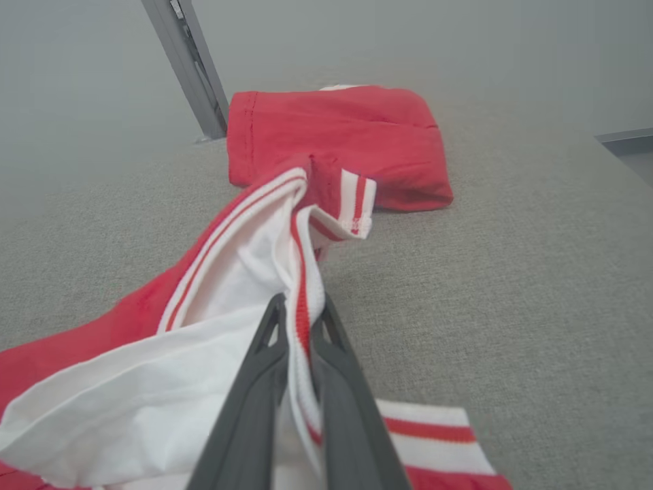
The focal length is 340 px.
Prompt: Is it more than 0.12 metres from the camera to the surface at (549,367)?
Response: yes

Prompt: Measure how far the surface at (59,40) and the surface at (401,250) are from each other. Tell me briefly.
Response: I'd say 0.645 metres.

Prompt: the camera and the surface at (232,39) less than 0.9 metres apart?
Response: yes

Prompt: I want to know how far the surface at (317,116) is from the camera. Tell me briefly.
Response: Around 0.252 metres.

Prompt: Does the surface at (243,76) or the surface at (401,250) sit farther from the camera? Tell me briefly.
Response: the surface at (243,76)

